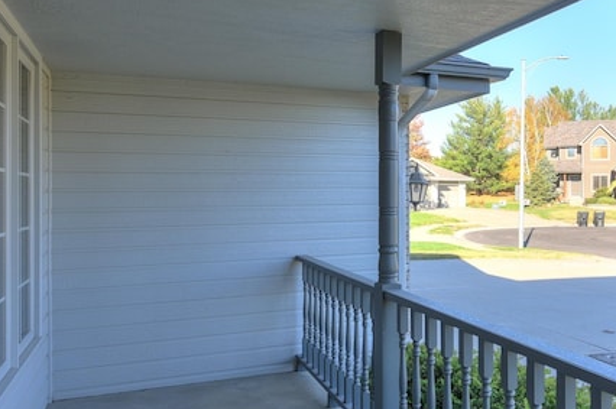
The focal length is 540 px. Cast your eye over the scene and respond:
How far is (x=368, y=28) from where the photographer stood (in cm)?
288

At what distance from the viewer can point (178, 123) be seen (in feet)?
13.9

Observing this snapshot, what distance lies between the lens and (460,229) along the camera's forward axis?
2324 centimetres

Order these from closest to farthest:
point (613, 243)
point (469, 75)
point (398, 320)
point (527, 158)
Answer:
point (398, 320), point (469, 75), point (613, 243), point (527, 158)

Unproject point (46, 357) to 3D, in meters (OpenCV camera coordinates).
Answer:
(-1.77, 1.05, 3.81)

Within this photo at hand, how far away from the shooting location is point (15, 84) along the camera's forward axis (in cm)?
298

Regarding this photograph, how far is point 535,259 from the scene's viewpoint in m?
13.7

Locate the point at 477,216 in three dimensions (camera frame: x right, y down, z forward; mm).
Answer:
(9002, 614, 27785)

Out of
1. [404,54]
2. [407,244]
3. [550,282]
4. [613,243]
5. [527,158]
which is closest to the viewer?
[404,54]

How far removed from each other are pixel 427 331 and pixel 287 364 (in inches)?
90.8

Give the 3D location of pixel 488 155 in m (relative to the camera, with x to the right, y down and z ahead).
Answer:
(10.52, -2.86, 30.74)

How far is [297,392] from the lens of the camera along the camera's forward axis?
393cm

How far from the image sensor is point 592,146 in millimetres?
29233

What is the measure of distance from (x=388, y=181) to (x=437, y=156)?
1226 inches

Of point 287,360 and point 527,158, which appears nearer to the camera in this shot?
point 287,360

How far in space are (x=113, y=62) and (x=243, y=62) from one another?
86cm

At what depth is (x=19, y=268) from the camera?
3091 millimetres

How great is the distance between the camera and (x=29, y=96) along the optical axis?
135 inches

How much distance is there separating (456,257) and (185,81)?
35.2 ft

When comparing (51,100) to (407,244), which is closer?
(51,100)

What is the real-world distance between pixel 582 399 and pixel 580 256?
1230 cm

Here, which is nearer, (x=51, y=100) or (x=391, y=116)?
(x=391, y=116)

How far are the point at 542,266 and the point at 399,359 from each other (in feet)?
35.0
